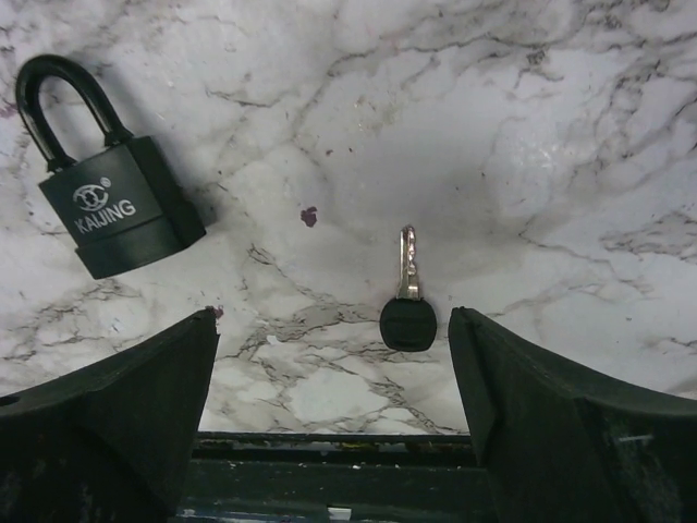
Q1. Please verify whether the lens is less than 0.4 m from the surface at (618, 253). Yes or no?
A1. Yes.

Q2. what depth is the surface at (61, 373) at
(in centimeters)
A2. About 27.4 cm.

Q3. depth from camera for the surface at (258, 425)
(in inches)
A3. About 10.4 in.

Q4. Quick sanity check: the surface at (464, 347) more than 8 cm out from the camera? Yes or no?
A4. Yes.

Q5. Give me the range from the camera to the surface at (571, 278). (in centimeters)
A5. About 18.1 cm.

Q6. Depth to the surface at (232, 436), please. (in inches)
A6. About 10.9 in.

